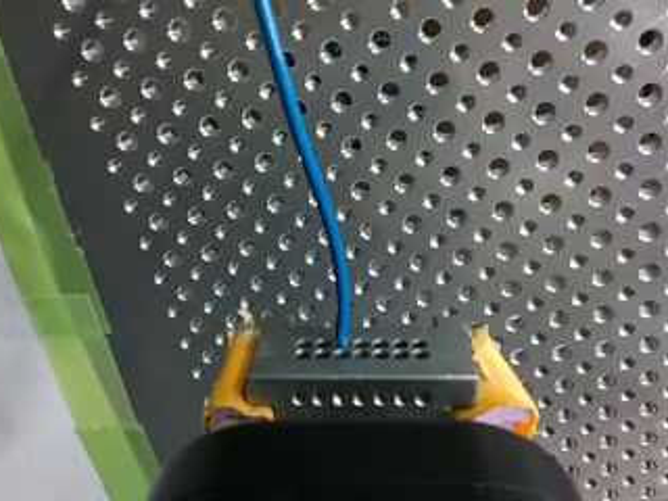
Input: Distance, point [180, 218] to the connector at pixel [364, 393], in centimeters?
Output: 21.0 cm.
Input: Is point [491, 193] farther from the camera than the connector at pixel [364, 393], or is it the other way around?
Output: Point [491, 193].
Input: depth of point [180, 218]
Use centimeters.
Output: 30.2 cm.
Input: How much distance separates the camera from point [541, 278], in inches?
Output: 11.4 in.
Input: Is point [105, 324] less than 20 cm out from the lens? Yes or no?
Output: No.
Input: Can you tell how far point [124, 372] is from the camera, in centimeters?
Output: 35.3 cm.
